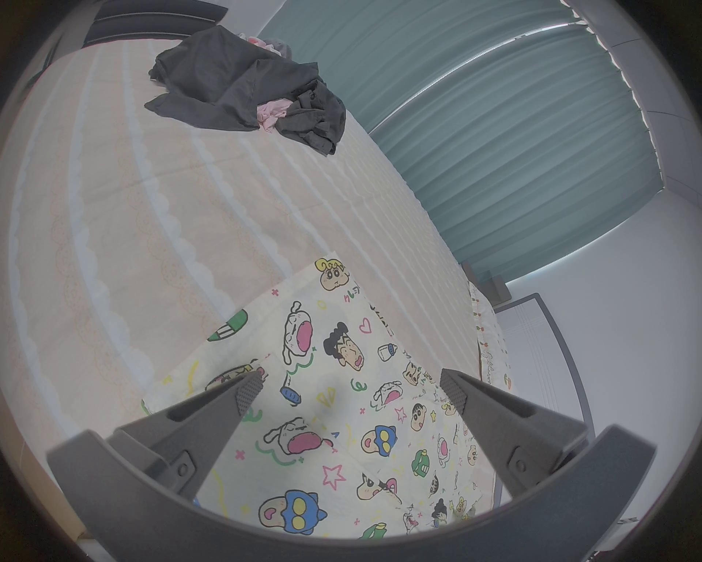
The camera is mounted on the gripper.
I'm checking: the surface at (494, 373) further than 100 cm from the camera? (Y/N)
N.
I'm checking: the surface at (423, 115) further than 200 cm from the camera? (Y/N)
N.
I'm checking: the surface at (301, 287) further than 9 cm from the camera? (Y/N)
Y.
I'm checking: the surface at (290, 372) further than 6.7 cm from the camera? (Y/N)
Y.
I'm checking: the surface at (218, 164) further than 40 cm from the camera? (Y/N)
N.
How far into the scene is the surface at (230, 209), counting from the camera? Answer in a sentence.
The surface at (230, 209) is at a depth of 17.5 cm.
